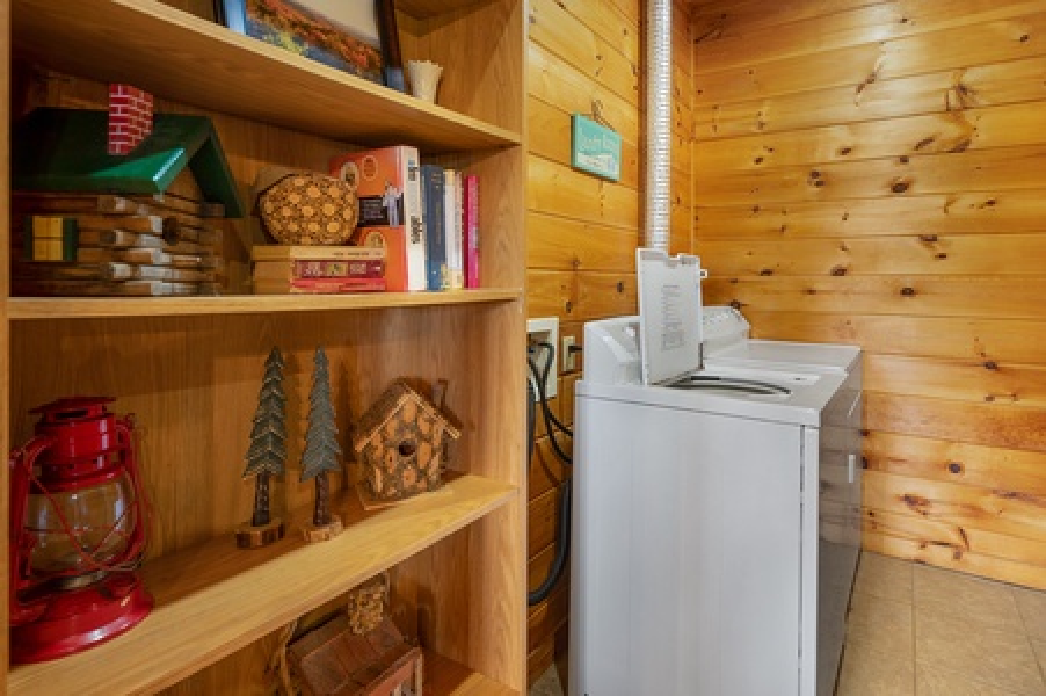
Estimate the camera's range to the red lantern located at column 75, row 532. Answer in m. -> 0.734 metres
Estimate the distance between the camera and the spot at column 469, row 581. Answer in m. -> 1.188 metres
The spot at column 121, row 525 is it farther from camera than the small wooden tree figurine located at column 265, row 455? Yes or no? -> no
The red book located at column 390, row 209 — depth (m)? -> 0.992 metres
